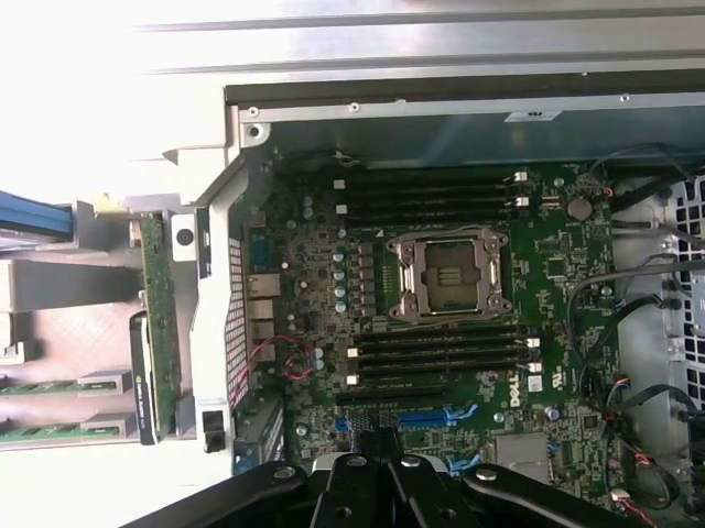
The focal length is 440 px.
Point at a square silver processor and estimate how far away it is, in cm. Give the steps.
Position in the image: (448, 268)
Edge pixels: (401, 278), (500, 273)
Size in pixels = √((500 − 401)² + (278 − 273)²) = 99 px
True size ≈ 8.3 cm
Distance from the camera = focal length × true size ÷ size in pixels = 440 × 8.3 ÷ 99 = 36.9 cm
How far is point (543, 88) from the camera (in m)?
0.216
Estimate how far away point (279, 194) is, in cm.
35.9
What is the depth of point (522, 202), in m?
0.348
